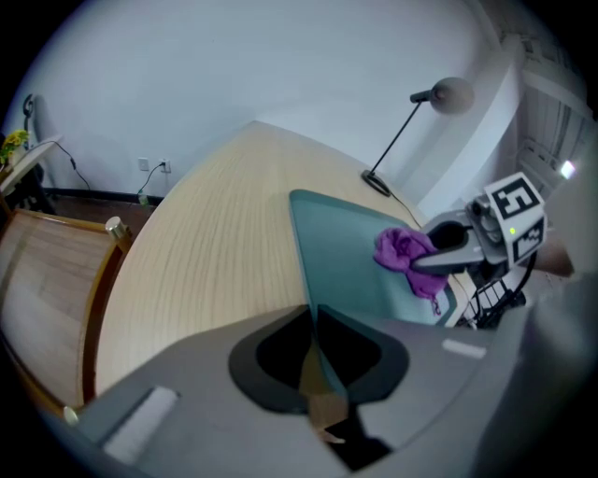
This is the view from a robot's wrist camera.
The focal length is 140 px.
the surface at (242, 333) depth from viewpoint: 7cm.
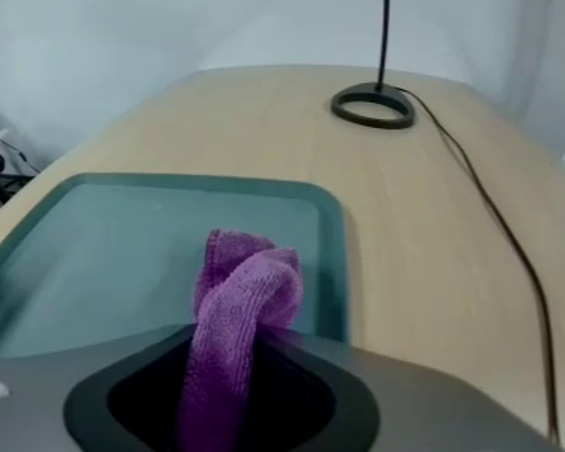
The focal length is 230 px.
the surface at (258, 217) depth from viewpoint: 19cm.
